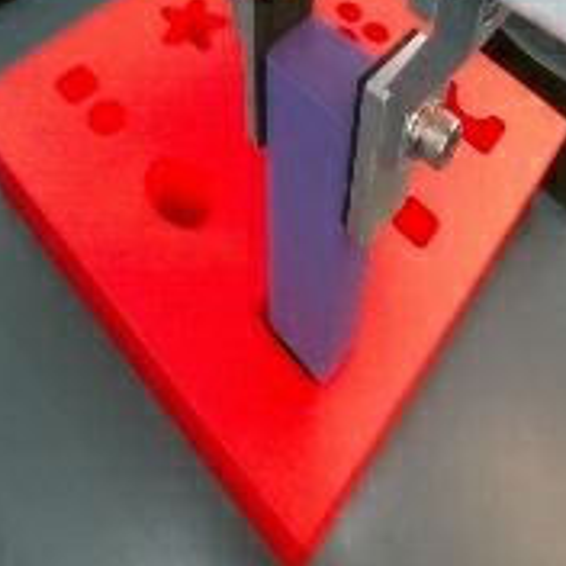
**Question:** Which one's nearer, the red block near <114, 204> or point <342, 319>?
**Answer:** point <342, 319>

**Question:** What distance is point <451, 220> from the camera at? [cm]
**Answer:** 23.9

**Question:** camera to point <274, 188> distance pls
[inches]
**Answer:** 6.4

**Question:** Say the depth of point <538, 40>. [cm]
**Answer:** 36.7

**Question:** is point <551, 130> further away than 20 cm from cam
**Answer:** Yes.

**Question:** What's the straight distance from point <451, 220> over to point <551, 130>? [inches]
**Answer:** 3.2

